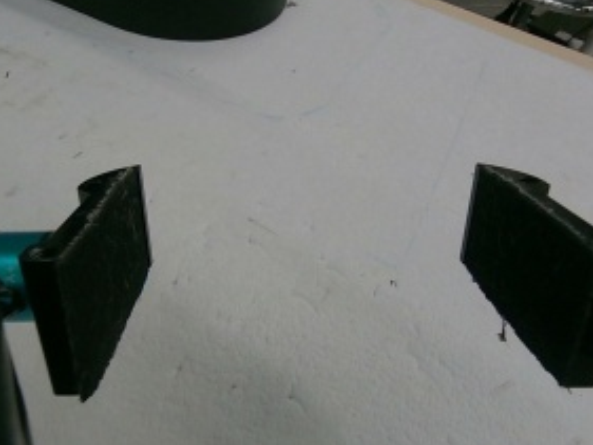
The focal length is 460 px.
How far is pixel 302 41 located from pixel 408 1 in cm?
12.1

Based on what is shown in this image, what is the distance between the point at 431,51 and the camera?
0.32 m

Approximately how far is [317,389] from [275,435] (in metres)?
0.02

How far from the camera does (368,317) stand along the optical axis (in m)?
0.17

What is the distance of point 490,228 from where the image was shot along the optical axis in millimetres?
105

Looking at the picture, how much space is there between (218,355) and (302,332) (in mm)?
31

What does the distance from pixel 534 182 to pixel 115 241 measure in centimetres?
8.8

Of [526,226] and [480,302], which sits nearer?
[526,226]

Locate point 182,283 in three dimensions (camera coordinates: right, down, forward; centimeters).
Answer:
(-4.2, 2.3, 16.8)

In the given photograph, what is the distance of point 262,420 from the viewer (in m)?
0.14

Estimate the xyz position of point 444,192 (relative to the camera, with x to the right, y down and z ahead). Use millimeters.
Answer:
(71, -14, 226)

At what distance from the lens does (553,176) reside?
25.0 centimetres

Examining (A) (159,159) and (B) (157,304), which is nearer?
(B) (157,304)

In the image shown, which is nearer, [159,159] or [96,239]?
[96,239]

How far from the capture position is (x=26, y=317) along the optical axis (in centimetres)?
7.8

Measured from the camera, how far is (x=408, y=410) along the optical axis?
6.07 inches

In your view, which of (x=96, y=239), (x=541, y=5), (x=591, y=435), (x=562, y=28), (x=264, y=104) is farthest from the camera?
(x=562, y=28)

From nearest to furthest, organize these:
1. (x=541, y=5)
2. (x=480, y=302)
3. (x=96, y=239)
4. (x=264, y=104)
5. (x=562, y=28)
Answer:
(x=96, y=239), (x=480, y=302), (x=264, y=104), (x=541, y=5), (x=562, y=28)

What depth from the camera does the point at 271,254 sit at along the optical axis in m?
0.18

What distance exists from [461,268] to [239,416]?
4.35 inches

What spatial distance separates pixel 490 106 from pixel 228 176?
0.570 ft

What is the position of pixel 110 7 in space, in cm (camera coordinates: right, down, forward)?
(-10.9, -12.7, 26.2)

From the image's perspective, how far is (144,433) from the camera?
0.13 metres
